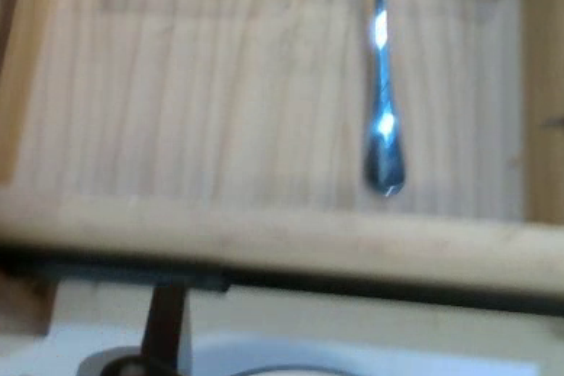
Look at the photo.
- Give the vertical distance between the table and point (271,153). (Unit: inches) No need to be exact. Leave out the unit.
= 1
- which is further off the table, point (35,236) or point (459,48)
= point (35,236)
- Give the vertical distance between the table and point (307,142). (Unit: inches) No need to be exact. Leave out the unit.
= 1
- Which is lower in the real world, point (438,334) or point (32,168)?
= point (438,334)
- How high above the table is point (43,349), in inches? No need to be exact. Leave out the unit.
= 0
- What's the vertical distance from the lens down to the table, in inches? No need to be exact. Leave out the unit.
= 17
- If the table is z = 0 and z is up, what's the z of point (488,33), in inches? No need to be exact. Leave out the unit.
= 1
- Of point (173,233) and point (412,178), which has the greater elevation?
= point (173,233)
